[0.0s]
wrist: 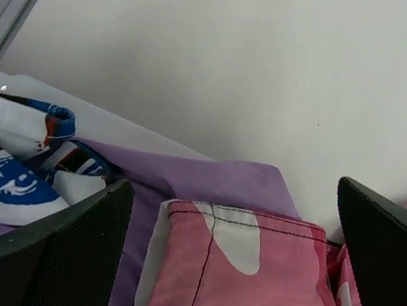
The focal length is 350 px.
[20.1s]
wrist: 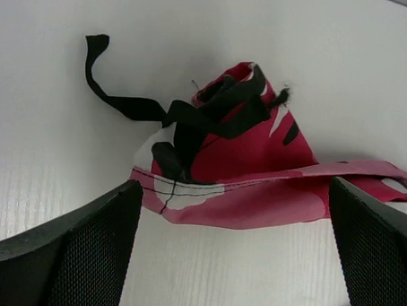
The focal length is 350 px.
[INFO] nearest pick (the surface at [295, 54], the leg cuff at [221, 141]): leg cuff at [221, 141]
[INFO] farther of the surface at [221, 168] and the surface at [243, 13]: surface at [243, 13]
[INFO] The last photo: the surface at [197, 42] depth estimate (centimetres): 24.4
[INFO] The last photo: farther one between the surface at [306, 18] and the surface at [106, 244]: surface at [306, 18]
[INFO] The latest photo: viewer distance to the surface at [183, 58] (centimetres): 24.2
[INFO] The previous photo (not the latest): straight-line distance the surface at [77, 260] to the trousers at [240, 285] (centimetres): 10.5
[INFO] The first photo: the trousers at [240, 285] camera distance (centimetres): 18.4
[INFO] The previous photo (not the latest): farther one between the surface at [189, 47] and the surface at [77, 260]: surface at [189, 47]
